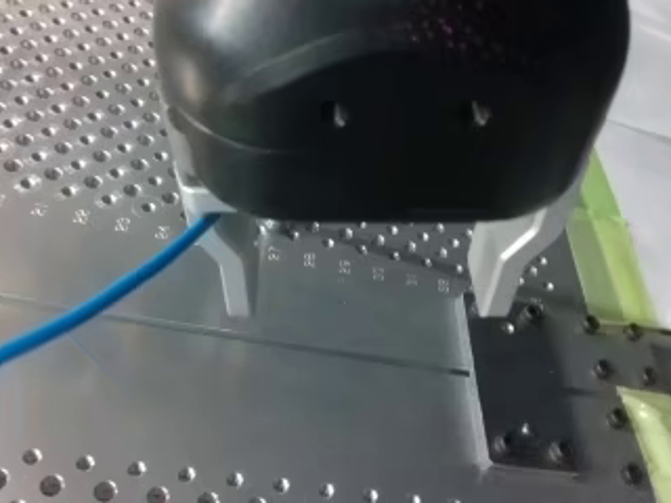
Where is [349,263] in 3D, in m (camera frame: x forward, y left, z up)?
(0.356, -0.008, -0.006)

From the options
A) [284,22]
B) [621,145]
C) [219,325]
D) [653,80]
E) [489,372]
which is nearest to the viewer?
[284,22]

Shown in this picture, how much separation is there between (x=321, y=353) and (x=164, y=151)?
0.151 metres

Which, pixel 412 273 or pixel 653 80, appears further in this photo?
pixel 653 80

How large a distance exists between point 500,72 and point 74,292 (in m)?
0.262

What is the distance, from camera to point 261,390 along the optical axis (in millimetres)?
291

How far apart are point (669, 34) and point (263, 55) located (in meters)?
0.785

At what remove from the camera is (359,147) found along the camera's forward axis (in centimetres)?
8.5

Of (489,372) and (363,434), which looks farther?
(489,372)

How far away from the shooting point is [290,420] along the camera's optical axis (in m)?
0.287

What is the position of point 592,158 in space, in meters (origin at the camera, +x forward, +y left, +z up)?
(0.493, -0.195, 0.071)

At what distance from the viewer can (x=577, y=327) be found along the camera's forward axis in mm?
375

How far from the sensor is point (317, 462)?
10.96 inches

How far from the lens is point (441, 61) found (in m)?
0.075

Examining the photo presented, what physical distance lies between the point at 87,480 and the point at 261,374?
8.7 centimetres

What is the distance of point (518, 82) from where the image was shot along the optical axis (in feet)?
0.257

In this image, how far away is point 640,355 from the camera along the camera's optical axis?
0.377 meters
